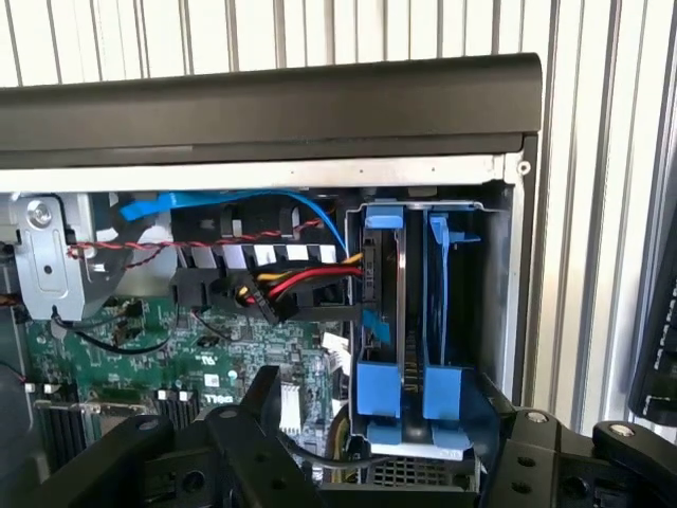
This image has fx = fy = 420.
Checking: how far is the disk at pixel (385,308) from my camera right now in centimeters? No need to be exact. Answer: 20cm
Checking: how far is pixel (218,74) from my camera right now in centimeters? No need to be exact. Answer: 18cm
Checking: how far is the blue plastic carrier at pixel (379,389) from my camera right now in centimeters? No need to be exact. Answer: 20cm
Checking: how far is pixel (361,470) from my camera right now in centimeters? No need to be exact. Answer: 27cm
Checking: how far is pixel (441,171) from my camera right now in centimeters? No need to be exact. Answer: 16cm
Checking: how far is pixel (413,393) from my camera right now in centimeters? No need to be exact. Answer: 21cm
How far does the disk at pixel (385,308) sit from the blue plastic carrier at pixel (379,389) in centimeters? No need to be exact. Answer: 4cm
